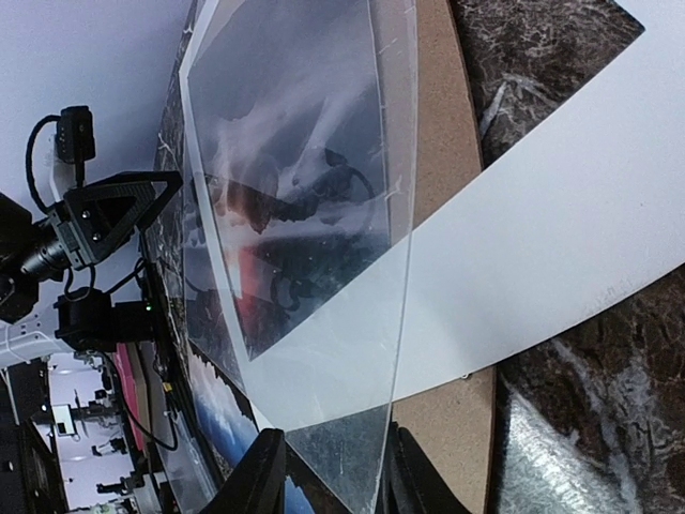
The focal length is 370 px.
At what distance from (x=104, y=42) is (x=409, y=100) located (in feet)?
1.676

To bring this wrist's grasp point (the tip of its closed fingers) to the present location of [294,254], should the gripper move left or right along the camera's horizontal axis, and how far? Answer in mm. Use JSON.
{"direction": "left", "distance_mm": 19}

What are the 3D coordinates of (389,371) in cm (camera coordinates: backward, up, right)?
(-13.5, -4.3, 2.2)

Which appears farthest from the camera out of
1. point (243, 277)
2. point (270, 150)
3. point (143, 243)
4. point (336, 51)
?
point (143, 243)

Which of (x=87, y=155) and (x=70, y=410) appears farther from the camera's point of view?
(x=70, y=410)

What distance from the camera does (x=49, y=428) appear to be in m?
2.515

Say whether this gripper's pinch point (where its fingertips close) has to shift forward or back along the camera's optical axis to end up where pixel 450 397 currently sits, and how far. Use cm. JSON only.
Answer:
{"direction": "forward", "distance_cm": 1.9}

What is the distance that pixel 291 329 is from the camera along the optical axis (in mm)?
189

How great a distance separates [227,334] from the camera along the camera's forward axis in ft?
0.878

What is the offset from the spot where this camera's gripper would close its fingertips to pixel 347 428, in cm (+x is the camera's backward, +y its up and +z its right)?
(-6.2, -2.6, 0.6)

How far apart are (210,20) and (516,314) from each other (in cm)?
36.8

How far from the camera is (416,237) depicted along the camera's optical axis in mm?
123

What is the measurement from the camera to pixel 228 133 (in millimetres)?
253

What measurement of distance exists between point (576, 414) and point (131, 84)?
0.607 meters

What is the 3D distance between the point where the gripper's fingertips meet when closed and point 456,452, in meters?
0.048

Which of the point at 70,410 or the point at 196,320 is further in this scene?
the point at 70,410

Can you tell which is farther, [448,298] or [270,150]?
[270,150]

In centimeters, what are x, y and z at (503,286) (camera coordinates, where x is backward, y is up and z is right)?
(-9.8, -0.8, 4.9)

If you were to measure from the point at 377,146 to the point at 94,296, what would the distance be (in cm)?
47.7

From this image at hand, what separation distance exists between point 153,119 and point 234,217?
0.389 m

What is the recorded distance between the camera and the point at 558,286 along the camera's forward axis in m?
0.085

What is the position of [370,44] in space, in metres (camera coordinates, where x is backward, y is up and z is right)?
(-0.135, 0.089, 0.016)

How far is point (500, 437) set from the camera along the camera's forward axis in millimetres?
102

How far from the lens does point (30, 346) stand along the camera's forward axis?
384 millimetres

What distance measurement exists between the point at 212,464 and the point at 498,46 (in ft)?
1.482

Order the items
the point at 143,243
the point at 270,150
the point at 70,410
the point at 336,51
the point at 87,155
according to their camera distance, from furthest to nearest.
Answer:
1. the point at 70,410
2. the point at 143,243
3. the point at 87,155
4. the point at 270,150
5. the point at 336,51

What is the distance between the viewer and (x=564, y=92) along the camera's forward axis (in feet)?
0.265
